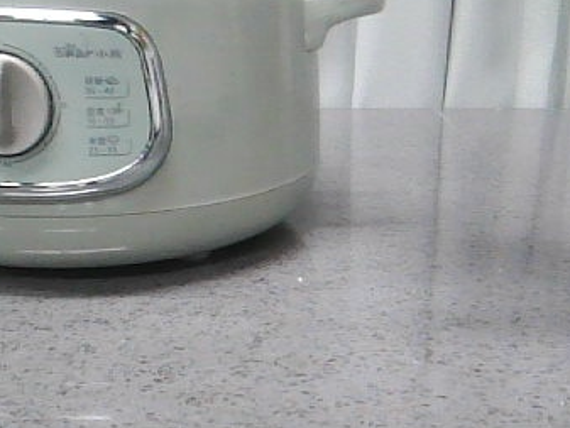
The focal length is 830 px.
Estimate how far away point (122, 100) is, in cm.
33.1
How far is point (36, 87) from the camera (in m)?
0.323
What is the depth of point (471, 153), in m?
0.842
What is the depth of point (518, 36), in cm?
82.3
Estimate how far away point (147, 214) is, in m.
0.356
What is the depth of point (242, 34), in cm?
35.6
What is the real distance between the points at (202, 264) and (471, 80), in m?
0.521
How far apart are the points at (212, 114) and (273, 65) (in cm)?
4.3
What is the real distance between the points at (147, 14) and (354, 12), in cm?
11.5
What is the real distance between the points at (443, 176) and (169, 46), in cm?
56.2
